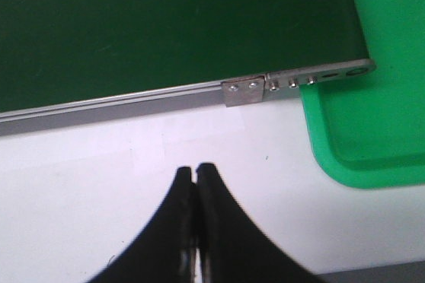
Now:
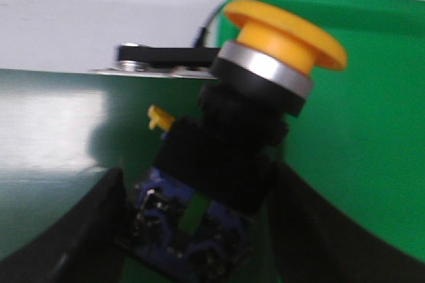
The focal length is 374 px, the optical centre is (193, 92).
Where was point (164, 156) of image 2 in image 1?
moved
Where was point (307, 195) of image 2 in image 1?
on the gripper
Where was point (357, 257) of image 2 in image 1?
on the gripper
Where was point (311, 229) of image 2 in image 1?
on the gripper
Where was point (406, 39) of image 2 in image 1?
out of view
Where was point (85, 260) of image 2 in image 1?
on the gripper
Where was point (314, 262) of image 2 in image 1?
on the gripper
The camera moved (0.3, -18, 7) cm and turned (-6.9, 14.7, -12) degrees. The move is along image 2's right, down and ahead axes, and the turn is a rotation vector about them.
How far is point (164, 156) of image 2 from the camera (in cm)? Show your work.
Same point in image 1: it moved, so can't triangulate
Depth by eye ≈ 10.7 cm
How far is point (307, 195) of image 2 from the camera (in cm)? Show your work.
Same point in image 1: it moves with the camera, so can't triangulate
Depth by eye ≈ 9.1 cm
